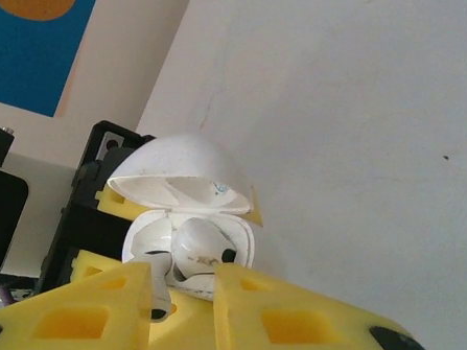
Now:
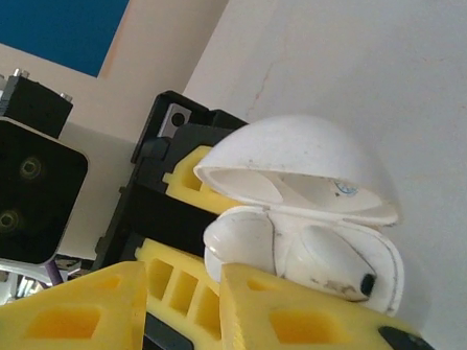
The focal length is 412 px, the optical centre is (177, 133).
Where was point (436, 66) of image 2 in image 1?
[343, 89]
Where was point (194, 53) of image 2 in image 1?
[146, 89]
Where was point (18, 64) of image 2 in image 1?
out of view
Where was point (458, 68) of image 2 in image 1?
[359, 89]
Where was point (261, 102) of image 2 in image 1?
[205, 131]
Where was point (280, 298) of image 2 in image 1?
on the gripper
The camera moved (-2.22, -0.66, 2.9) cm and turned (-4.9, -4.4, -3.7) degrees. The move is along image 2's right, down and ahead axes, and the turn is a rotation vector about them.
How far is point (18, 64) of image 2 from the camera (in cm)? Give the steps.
In image 1: out of view, so can't triangulate
Estimated depth ~ 65.6 cm
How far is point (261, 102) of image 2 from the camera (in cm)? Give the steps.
In image 1: (205, 131)
Lens distortion: small
Without the rotation = (205, 131) rotated by (4.9, 4.4, 3.7) degrees = (238, 98)
Parallax in x = 238 - 261 = -23 px
Pixels from centre = 238 - 177 = 61 px
Depth = (focal length * move right - pixels from centre * move ahead) / parallax = (412 * (-2.22) - 61 * 2.9) / (-23) = (-914.64 - 176.9) / (-23) = -1091.54 / (-23) = 47.5 cm
